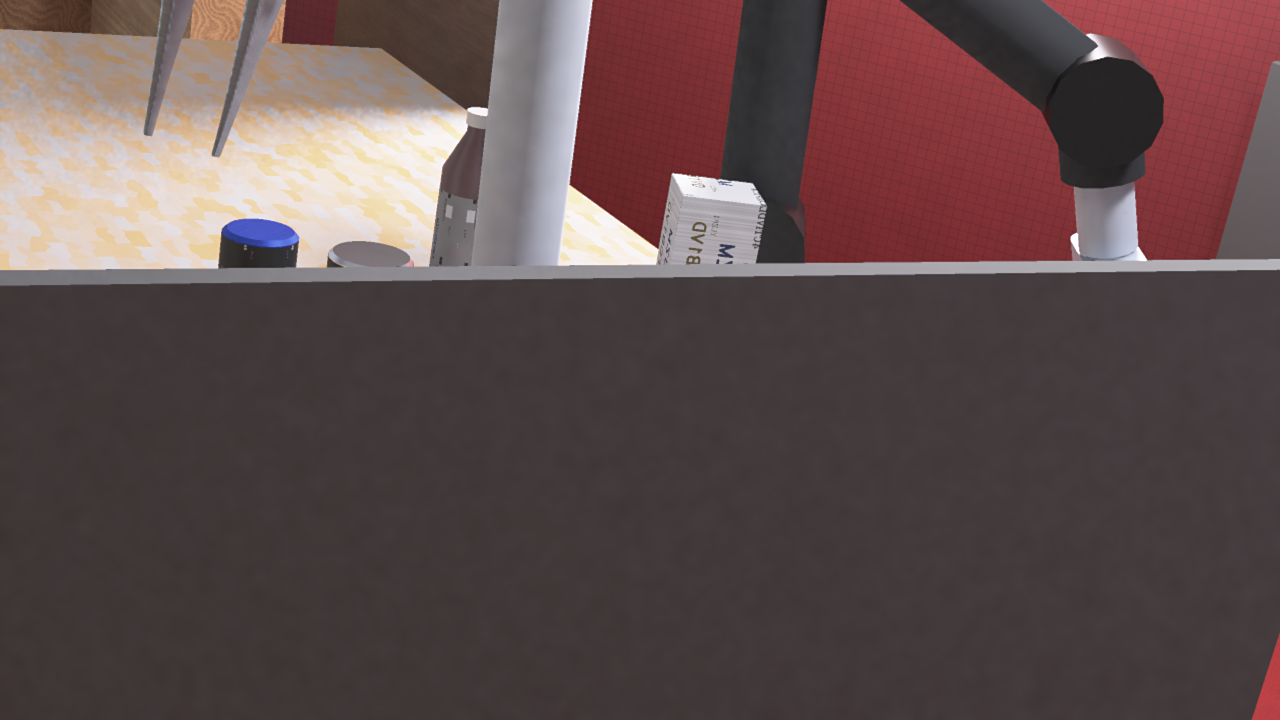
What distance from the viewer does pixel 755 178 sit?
1.743m

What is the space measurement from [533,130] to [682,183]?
24.0 cm

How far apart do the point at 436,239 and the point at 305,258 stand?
0.168m

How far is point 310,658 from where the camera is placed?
3.381 feet

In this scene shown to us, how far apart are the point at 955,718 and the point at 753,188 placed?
576 mm

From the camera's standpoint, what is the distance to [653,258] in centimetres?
216.0

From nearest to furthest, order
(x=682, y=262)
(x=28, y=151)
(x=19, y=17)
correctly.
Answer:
1. (x=682, y=262)
2. (x=28, y=151)
3. (x=19, y=17)

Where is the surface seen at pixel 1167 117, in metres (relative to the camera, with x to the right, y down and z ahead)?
(1.032, -0.474, 3.757)

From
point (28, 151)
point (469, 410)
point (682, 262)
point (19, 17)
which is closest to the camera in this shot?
point (469, 410)

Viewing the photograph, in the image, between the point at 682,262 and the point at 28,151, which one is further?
the point at 28,151

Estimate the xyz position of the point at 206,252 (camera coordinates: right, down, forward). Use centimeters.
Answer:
(-43.7, -10.8, 193.5)

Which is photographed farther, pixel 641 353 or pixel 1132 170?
pixel 1132 170

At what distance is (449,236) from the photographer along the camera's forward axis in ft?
6.129

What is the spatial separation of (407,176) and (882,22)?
1.903 metres

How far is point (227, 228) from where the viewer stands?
1638mm

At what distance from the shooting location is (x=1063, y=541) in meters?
1.276

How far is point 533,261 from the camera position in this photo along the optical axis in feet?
4.970

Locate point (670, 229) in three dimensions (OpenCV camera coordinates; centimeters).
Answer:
(2.7, -11.4, 168.2)

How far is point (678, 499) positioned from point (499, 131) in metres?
0.470

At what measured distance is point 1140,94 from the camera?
1.654 meters

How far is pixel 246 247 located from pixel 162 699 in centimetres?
68.6

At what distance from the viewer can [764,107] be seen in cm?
172.0
